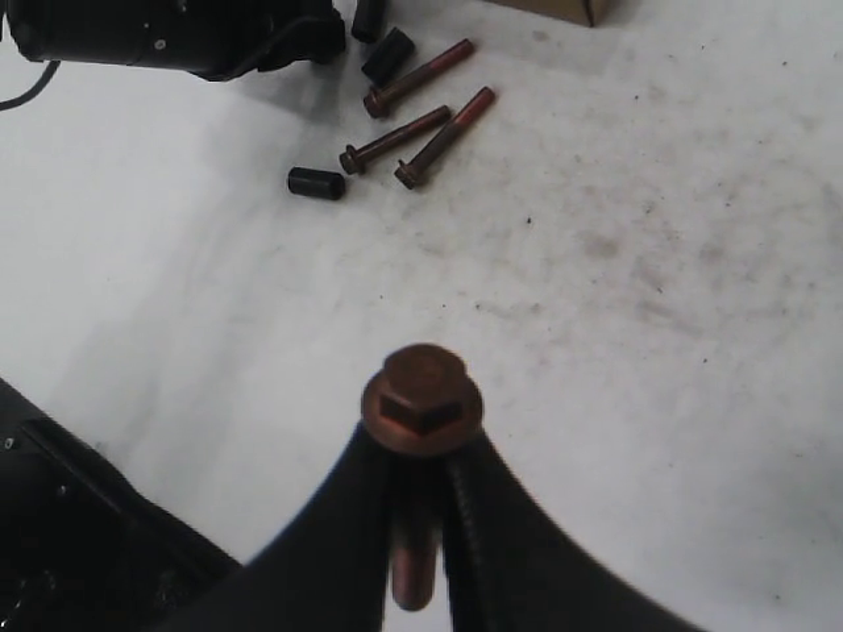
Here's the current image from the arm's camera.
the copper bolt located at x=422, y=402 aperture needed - 0.7 inches.
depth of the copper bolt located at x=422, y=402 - 4.0 inches.
